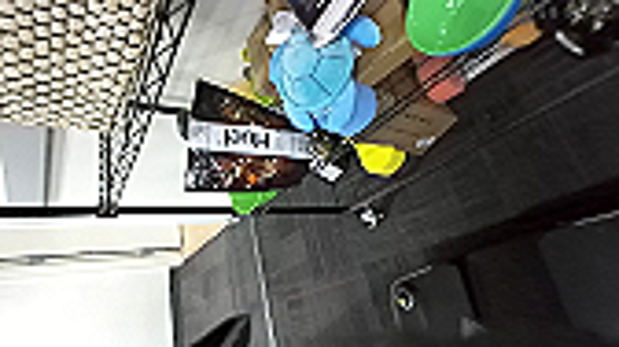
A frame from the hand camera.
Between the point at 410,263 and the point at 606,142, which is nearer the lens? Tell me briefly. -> the point at 606,142
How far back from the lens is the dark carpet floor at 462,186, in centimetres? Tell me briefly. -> Approximately 108.0 centimetres.
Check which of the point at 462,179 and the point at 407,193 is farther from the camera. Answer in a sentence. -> The point at 407,193 is the more distant one.
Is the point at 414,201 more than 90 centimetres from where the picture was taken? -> yes
